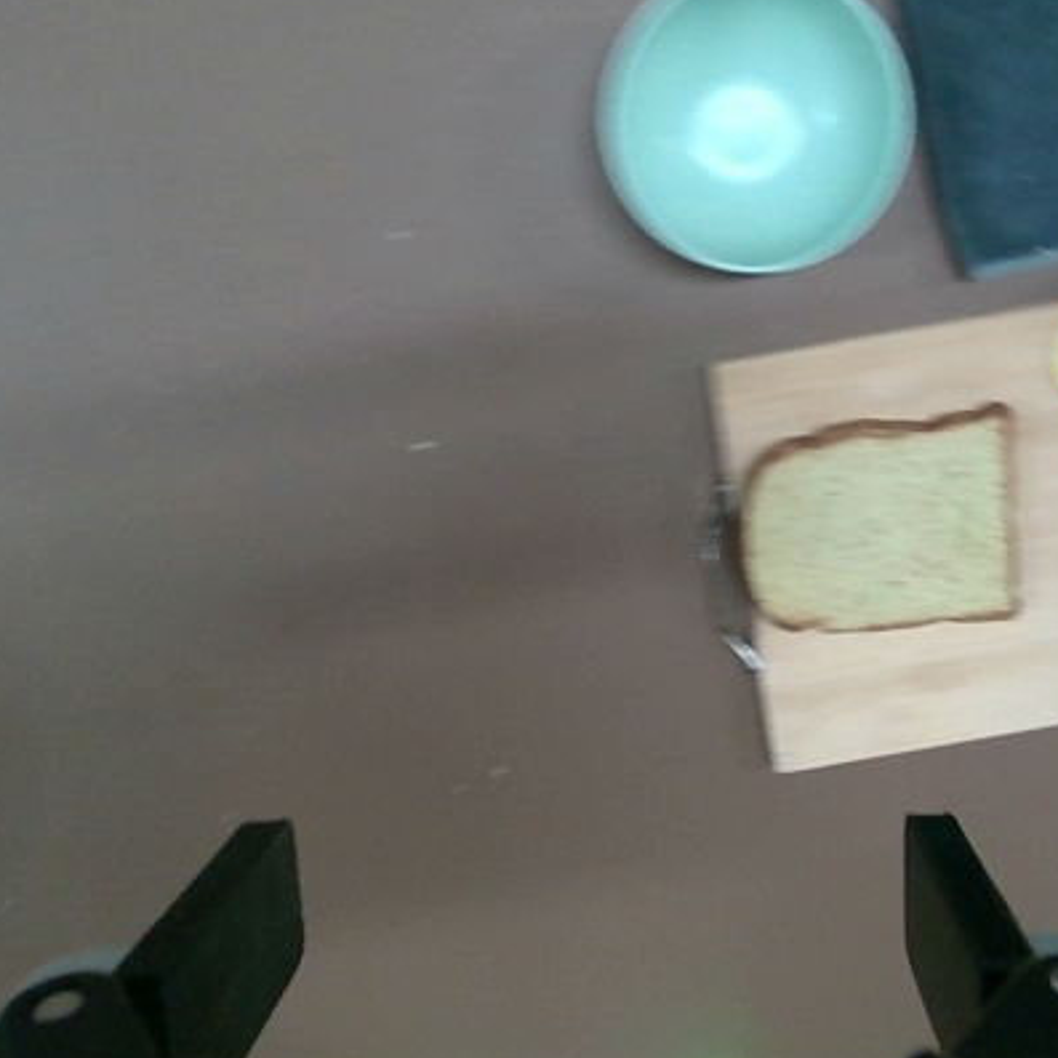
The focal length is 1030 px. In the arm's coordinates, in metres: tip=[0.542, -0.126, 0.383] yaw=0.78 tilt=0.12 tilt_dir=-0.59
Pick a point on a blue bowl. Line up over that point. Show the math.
Blue bowl: pixel (758, 99)
Spot straight below the gripper: (625, 400)
Offset right in the image ≈ 0.066 m
Offset up in the image ≈ 0.148 m
Image right, in the arm's axes = (cos(yaw), sin(yaw)) = (cos(0.78), sin(0.78)) = (0.711, 0.703)
Image up, in the arm's axes = (-sin(yaw), cos(yaw)) = (-0.703, 0.711)
Move = offset right · image right + offset up · image up = 0.066 · (0.711, 0.703) + 0.148 · (-0.703, 0.711) = (-0.057, 0.152) m
Target = tip + move = (0.542, -0.126) + (-0.057, 0.152) = (0.485, 0.026) m
Distance to move = √((-0.057)² + 0.152²) = 0.162 m
Lined up to begin with (within 0.02 m)? 0.162 ≥ 0.02, so no
